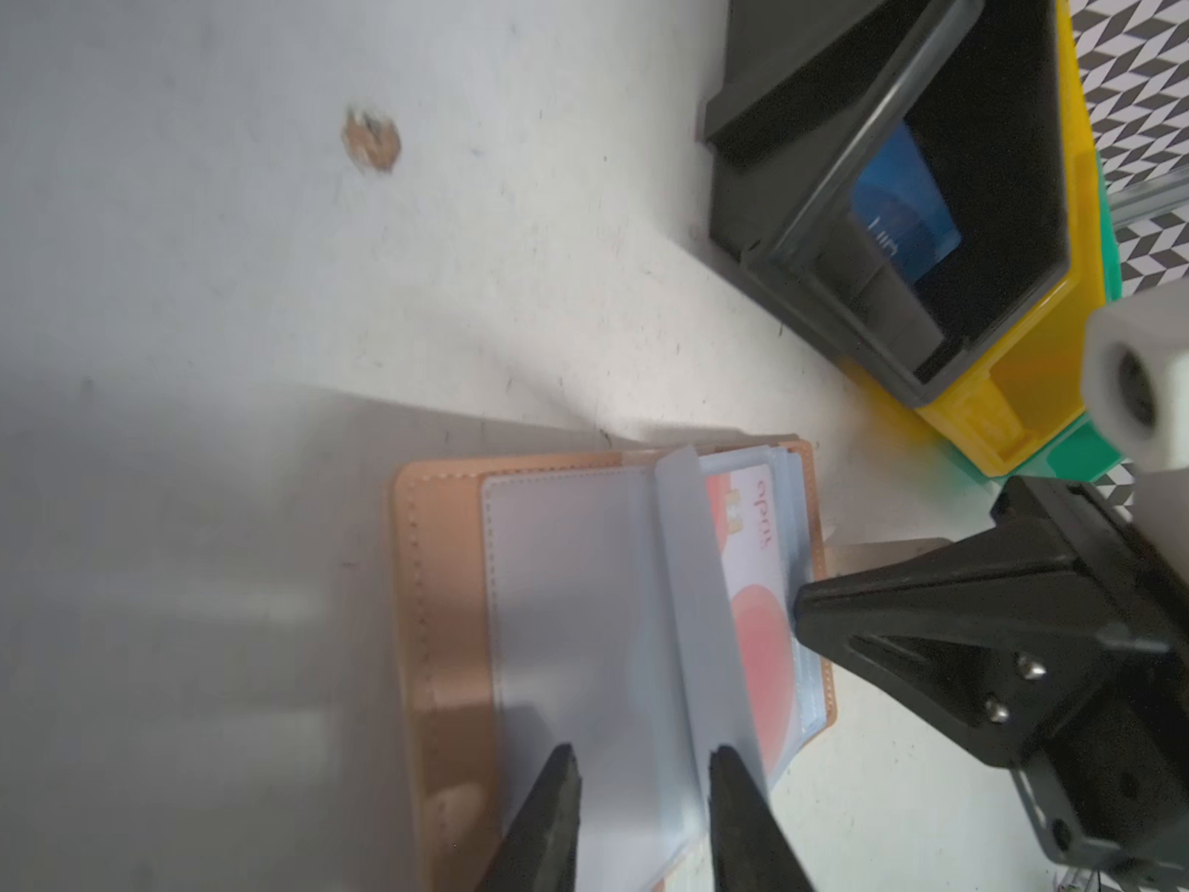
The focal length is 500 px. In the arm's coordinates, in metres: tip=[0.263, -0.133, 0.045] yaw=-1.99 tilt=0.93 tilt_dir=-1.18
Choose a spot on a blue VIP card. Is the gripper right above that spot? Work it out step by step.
Blue VIP card: pixel (900, 206)
Spot straight below the gripper: (553, 730)
Gap right in the picture ≈ 0.106 m
Gap up in the picture ≈ 0.147 m
Picture right, in the arm's axes = (cos(yaw), sin(yaw)) = (cos(-1.99), sin(-1.99)) = (-0.407, -0.913)
Picture up, in the arm's axes = (-sin(yaw), cos(yaw)) = (0.913, -0.407)
Move = gap right × picture right + gap up × picture up = 0.106 × (-0.407, -0.913) + 0.147 × (0.913, -0.407) = (0.091, -0.157) m
Goal = tip + move = (0.263, -0.133) + (0.091, -0.157) = (0.354, -0.290) m
Length of the move = √(0.091² + (-0.157)²) = 0.181 m
Lined up (within 0.02 m)? 0.181 ≥ 0.02, so no
